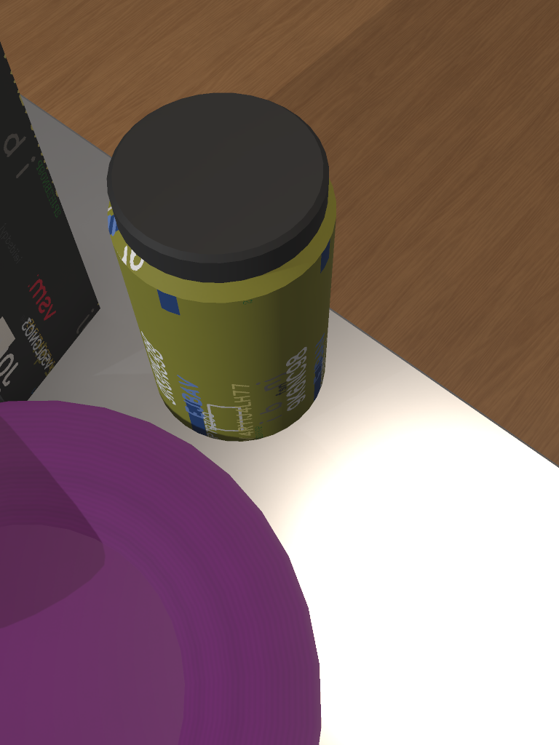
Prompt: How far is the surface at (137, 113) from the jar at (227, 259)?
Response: 127.4cm

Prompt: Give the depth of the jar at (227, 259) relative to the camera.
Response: 26.2cm

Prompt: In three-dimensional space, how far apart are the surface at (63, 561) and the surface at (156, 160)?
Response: 17.8cm

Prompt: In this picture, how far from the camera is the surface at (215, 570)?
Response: 34.4cm

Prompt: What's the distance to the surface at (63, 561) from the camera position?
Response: 35.5cm

